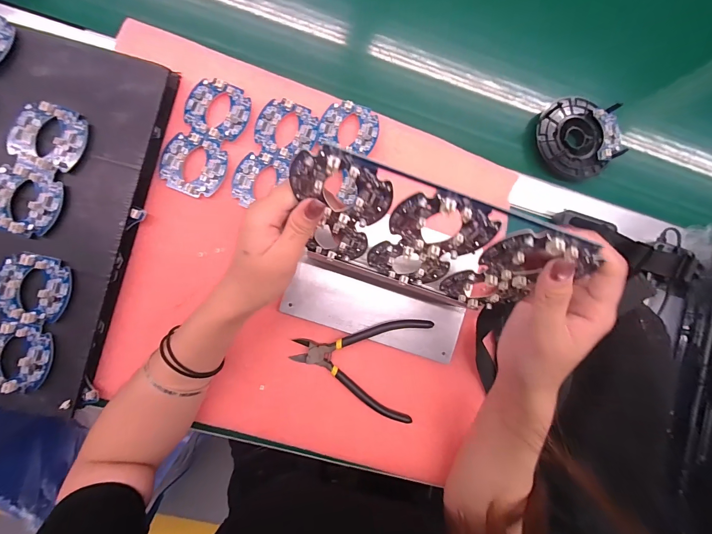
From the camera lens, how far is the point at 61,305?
0.995 feet

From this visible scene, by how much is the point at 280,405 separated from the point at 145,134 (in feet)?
1.04

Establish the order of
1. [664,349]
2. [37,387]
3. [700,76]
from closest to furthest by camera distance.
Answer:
[37,387] → [664,349] → [700,76]

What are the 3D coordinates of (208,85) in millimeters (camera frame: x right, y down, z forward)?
(-161, -198, 343)

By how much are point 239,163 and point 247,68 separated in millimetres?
109

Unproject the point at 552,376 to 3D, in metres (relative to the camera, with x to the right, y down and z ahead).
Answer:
(0.146, 0.082, 0.234)

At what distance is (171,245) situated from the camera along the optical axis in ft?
1.13

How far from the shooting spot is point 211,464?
1.03 metres

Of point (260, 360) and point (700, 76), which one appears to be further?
point (700, 76)

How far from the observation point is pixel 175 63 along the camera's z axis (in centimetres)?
34.7

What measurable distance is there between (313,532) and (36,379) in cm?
33.5

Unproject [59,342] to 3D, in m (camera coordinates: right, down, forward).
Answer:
(-0.287, 0.072, 0.304)

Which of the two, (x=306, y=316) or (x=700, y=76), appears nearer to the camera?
(x=306, y=316)

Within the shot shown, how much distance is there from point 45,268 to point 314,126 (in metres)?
0.30

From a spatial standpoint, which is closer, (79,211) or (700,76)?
(79,211)

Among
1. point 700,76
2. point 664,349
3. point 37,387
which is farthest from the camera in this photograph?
point 700,76

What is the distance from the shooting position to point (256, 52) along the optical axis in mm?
883

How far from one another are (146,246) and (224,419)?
0.670ft

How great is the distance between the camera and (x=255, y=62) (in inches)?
35.97

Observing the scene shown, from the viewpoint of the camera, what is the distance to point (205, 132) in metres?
0.34

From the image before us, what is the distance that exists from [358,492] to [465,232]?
0.37 metres

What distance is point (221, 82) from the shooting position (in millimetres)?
342

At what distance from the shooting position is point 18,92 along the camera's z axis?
31.3 cm
